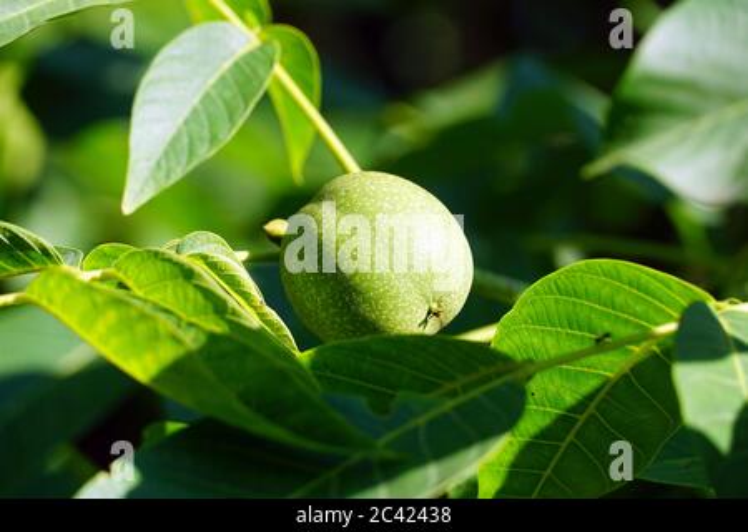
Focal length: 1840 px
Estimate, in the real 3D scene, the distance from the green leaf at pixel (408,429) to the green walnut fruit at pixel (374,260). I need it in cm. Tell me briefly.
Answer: Estimated: 7.6 cm.
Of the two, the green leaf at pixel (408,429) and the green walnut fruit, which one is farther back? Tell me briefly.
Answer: the green walnut fruit
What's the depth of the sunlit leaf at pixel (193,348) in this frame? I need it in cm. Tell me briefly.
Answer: That's 36.3 cm.
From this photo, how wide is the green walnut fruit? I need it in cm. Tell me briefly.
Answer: The green walnut fruit: about 4.0 cm.
